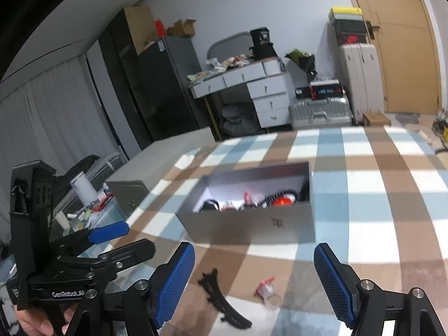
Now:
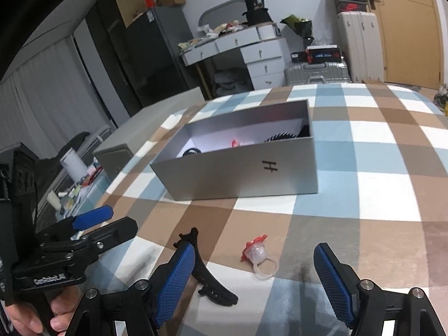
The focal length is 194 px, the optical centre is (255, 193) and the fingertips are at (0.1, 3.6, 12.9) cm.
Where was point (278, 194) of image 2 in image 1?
[282, 242]
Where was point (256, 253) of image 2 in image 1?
[266, 290]
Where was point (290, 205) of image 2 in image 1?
[292, 252]
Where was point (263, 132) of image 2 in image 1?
[271, 186]
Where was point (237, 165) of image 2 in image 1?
[250, 220]
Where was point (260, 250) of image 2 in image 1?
[269, 287]
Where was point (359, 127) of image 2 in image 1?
[355, 177]
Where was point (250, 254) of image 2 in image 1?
[262, 291]
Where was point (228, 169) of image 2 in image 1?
[242, 222]
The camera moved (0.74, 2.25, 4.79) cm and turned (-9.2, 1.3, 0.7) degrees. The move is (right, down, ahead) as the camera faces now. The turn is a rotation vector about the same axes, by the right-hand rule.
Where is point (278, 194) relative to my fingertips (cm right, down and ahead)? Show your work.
In image 1: (282, 242)
Lens distortion: too large to triangulate
Depth by eye: about 19.9 cm
Right of the camera = (x - centre x) * depth / focal length = (278 - 255) * 19.9 / 194 = 2.4 cm
Down from the camera = (y - centre y) * depth / focal length = (194 - 193) * 19.9 / 194 = 0.1 cm
Offset = (right, down, depth) - fingertips = (2.4, 0.1, 19.9) - (0.1, 3.6, 12.9) = (2.3, -3.5, 7.0) cm
Between the fingers? no
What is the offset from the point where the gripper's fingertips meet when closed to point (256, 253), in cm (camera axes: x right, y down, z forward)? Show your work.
In image 1: (266, 290)
Lens distortion: too large to triangulate
Depth by eye: about 14.5 cm
Right of the camera: about 0.1 cm
Down from the camera: about 4.7 cm
Offset = (right, down, depth) - fingertips = (0.1, 4.7, 14.5) - (0.1, 3.6, 12.9) = (0.0, 1.1, 1.6) cm
Between the fingers? maybe
